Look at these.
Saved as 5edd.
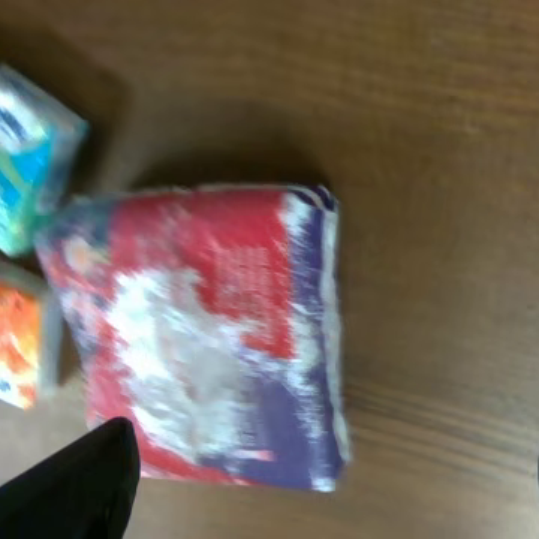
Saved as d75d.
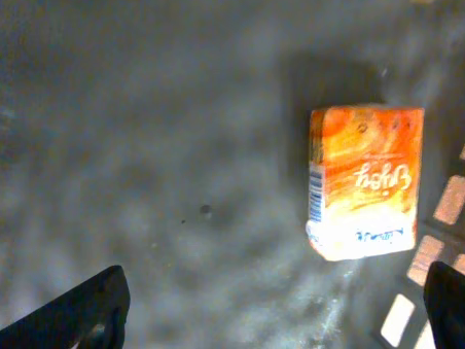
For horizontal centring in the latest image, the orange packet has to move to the left.
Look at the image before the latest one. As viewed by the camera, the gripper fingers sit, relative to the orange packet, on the right.
